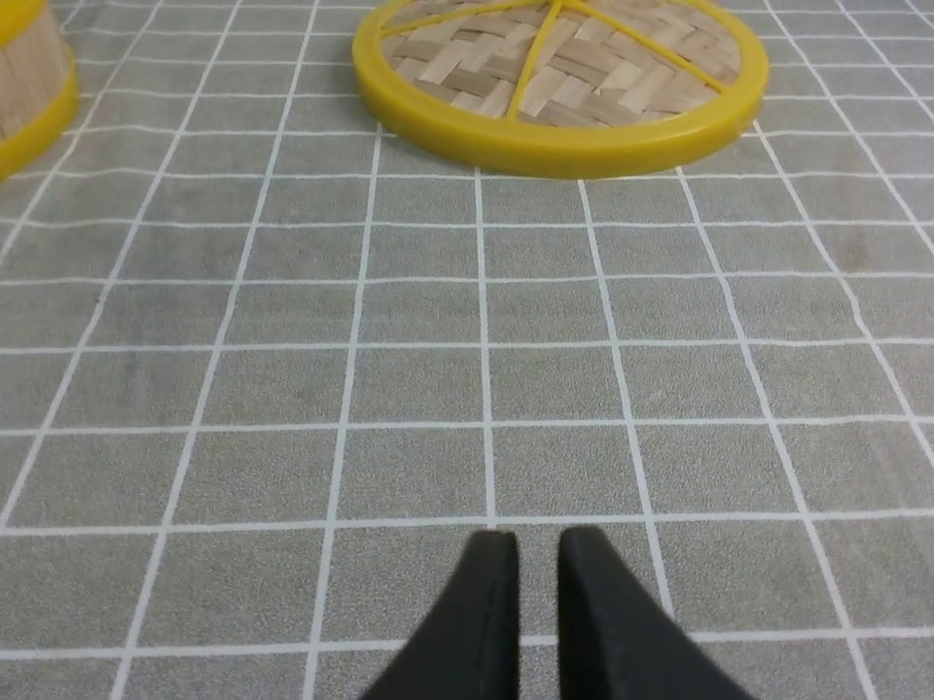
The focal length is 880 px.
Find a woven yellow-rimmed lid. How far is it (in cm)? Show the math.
Pixel: (564, 88)
Opposite edges: (360, 88), (763, 88)
Size in the image = 763 - 360 = 403 px
Physical size ≈ 20.8 cm
Distance from the camera = focal length * physical size / size in the image = 880 * 20.8 / 403 = 45.4 cm
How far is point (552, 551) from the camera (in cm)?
26.2
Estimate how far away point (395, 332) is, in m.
0.335
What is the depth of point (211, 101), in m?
0.467
